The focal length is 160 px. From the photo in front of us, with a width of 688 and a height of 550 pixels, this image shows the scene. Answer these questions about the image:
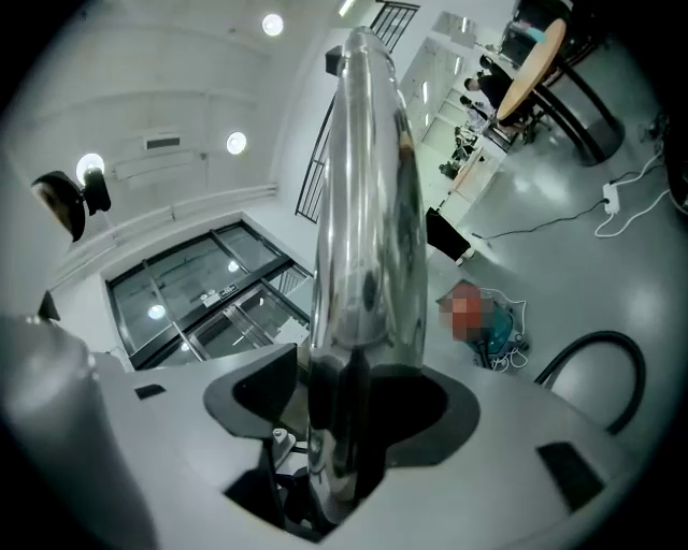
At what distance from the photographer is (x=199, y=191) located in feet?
9.77

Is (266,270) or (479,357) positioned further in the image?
(266,270)

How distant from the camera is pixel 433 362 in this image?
48.86 inches

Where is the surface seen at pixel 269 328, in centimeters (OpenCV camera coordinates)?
(-117.7, 101.0, 252.0)

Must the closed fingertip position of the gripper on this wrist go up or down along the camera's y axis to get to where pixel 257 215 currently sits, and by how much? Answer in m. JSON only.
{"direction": "up", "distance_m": 1.472}

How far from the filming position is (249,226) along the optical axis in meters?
4.04

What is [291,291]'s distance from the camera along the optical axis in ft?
10.65

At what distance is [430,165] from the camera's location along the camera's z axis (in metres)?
6.18

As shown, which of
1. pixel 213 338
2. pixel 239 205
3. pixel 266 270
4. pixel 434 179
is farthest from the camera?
pixel 434 179

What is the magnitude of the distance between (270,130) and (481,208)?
5204 mm

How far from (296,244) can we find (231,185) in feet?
8.14

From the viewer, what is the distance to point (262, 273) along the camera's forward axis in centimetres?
316.3

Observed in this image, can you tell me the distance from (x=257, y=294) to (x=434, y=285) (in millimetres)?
3096

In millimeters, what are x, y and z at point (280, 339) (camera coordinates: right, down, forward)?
(-976, 1182, 2460)

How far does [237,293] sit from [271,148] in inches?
161.01

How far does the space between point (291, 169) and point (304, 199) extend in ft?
3.19

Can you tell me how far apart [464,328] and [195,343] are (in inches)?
121.98

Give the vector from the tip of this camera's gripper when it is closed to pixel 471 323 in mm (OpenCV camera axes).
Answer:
(683, 235, 574)

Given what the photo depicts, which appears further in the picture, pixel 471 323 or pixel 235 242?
pixel 235 242

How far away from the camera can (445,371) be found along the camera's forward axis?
1.03 m

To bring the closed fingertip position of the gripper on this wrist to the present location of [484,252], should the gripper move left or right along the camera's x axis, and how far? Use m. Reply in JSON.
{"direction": "right", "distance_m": 1.636}

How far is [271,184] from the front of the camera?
4602 millimetres

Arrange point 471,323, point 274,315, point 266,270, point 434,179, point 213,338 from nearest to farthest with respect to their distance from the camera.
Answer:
point 471,323 < point 213,338 < point 274,315 < point 266,270 < point 434,179

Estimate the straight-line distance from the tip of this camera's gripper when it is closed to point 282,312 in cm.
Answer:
302.5

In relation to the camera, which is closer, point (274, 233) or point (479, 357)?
point (479, 357)

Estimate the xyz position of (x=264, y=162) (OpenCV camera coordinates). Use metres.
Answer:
(-2.173, -3.069, 4.033)

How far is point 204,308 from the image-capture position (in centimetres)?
214.5
